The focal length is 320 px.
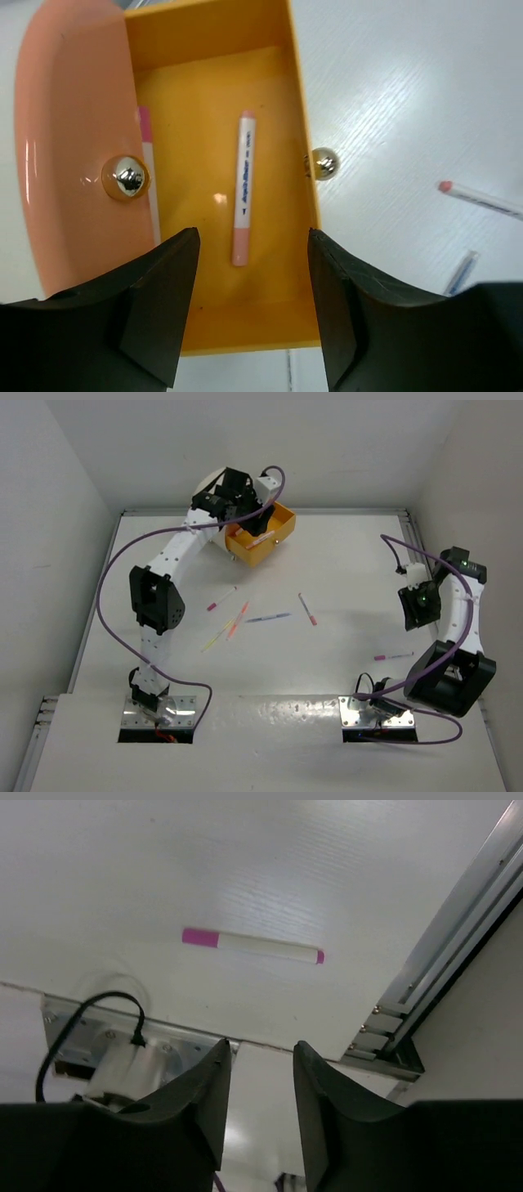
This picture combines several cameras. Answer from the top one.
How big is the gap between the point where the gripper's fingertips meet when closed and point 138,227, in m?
0.07

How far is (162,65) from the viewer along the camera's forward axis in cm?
25.9

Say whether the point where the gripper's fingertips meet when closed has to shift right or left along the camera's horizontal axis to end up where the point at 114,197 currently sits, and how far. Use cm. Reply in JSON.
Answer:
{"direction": "left", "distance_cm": 6.5}

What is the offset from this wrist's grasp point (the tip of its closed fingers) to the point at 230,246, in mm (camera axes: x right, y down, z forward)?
(-21, 22, 112)

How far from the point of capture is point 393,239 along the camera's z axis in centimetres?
34.8

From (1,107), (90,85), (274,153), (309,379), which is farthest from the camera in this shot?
(309,379)

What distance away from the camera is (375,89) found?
348 mm

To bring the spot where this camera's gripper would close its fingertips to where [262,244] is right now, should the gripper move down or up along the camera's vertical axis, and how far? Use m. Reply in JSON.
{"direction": "down", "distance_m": 0.020}

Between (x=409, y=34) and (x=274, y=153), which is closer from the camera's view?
(x=274, y=153)

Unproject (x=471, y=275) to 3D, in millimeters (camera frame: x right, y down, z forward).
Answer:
(223, 85, 341)

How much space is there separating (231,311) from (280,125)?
0.15 metres

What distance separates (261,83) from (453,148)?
22.6 centimetres

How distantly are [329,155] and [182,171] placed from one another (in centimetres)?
12.2

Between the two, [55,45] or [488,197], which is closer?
[55,45]

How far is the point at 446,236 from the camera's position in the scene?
34.3 centimetres

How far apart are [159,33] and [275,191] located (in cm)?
13.9

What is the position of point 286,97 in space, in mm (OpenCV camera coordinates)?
(17, -78, 253)

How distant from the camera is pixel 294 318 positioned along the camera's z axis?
21.9 centimetres

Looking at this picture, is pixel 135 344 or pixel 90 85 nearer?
pixel 135 344

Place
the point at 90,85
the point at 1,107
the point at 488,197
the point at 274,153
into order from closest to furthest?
the point at 1,107 < the point at 90,85 < the point at 274,153 < the point at 488,197

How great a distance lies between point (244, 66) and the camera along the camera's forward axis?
25.7 centimetres

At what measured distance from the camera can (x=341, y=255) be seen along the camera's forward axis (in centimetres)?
10.7

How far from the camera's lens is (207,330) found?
0.708 feet

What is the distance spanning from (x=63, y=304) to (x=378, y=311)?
0.202 feet

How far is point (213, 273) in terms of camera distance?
0.865 feet

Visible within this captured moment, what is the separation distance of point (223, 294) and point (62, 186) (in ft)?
0.55

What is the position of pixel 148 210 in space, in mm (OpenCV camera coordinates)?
(-68, 9, 187)
